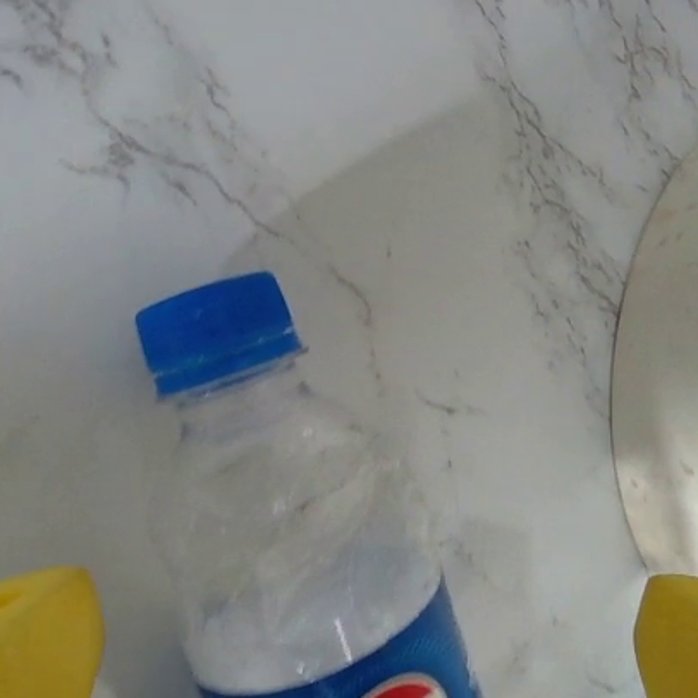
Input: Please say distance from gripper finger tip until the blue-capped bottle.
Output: Something like 2.9 centimeters.
